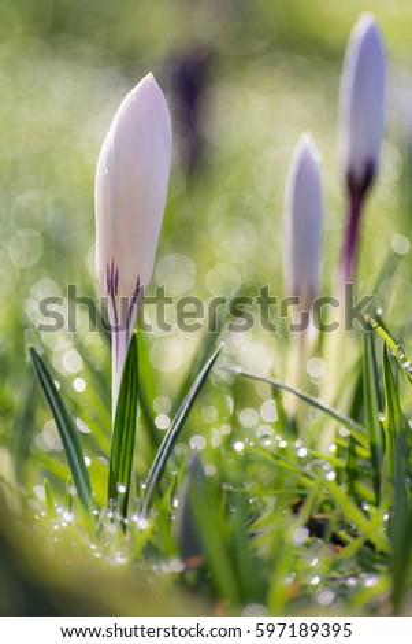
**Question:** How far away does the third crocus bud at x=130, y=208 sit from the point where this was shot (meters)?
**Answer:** The third crocus bud at x=130, y=208 sits about 0.325 m away.

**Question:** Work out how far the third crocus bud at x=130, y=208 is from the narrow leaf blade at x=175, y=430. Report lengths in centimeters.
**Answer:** 5.1 cm or so.

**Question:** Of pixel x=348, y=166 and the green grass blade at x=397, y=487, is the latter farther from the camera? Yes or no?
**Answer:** no

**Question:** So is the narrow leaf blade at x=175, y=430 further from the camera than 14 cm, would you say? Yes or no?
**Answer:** yes

